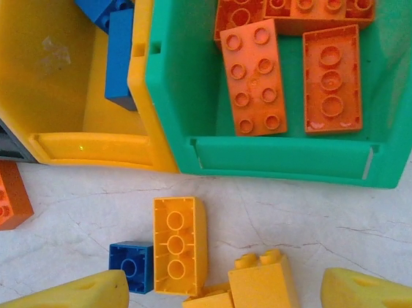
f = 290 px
Query: remaining fingertip advance to the yellow oblong brick @ (x=180, y=244) in cm? Tell me briefly.
Result: Roughly 8.5 cm.
Query: Is the small blue brick @ (x=131, y=267) at a distance of less than 27 cm from the tips of the gripper fingers?
Result: Yes
Query: Figure out whether the green bin @ (x=281, y=157) lies left or right of the hand. Answer in a sentence.
Result: I'd say right.
Query: does the yellow bin @ (x=91, y=145) fall within 6 cm of gripper tips
Result: No
Query: How far do I shift left or right to line up with the orange oblong brick @ (x=4, y=192) in cm? Tell me briefly.
Result: Something like 19.3 cm left.
Query: please estimate depth for the orange oblong brick @ (x=4, y=192)
(Unit: cm) Tell me briefly.
Result: Around 25.3 cm.
Query: left or right of the jaws: the yellow oblong brick @ (x=180, y=244)
Answer in a sentence.
Result: The answer is left.
